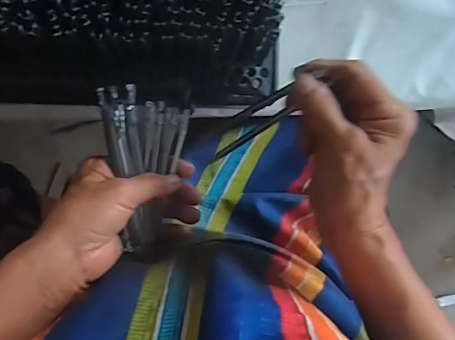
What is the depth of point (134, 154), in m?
0.33
